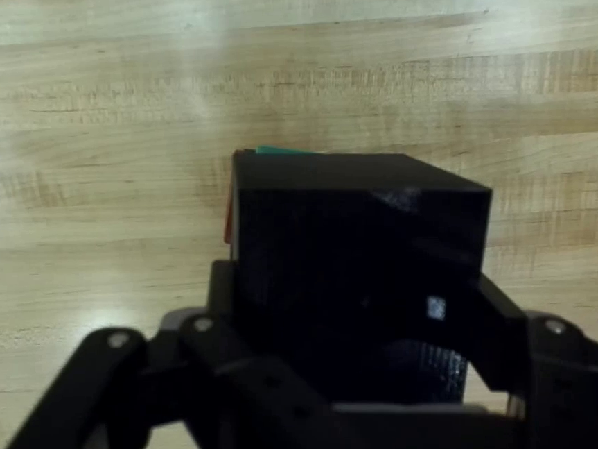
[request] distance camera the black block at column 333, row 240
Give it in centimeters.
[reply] roughly 13.6 cm
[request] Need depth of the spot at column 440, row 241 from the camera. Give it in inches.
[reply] roughly 5.5 in
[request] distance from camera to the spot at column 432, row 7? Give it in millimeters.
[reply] roughly 325 mm
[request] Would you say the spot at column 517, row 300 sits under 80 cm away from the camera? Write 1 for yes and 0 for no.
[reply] 1
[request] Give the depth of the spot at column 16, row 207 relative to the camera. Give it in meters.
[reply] roughly 0.331 m
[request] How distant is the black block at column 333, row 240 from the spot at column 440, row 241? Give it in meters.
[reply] roughly 0.028 m
